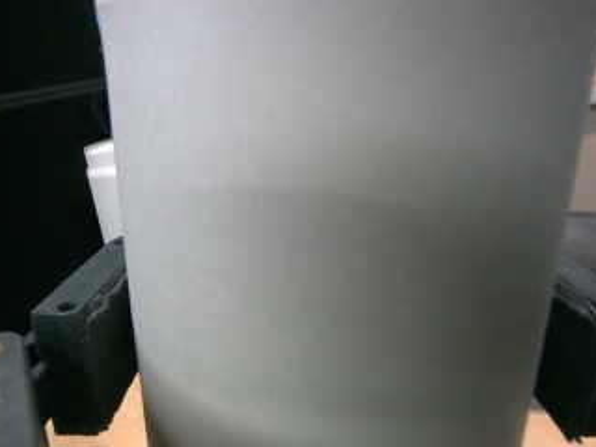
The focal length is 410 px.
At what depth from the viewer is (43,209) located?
125.5 cm

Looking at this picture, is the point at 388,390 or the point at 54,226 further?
the point at 54,226

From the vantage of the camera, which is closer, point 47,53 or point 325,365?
point 325,365

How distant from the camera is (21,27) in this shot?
113.6 cm

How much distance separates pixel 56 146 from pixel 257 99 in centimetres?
146.1

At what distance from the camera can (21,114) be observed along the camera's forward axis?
46.02 inches

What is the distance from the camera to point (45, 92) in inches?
47.47

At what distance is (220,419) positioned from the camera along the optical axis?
0.06 meters

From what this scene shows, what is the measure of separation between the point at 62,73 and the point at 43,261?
60.6 centimetres

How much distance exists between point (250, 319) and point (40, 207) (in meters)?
1.44

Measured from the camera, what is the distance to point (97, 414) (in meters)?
0.07

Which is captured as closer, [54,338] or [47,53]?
[54,338]

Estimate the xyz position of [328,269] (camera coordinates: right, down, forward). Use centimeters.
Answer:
(0.4, 0.6, 5.2)

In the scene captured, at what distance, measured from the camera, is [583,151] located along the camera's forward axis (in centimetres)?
126.0

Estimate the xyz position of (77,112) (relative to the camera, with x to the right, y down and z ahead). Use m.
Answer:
(-0.734, -0.369, 1.314)

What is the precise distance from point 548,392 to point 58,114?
148.2cm

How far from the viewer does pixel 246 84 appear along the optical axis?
0.154 feet

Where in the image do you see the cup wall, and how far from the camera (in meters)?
(347, 224), 0.050 meters
